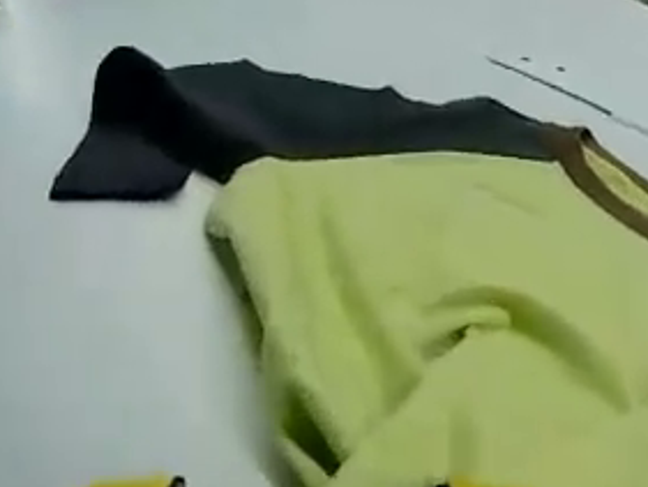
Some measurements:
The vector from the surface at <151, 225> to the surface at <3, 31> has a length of 68.9 cm.
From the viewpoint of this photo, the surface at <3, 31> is 62.9 cm away.
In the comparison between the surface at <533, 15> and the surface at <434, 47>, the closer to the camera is the surface at <434, 47>.
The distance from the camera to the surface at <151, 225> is 23.7 cm.
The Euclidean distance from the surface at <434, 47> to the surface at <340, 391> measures 36.3 cm.
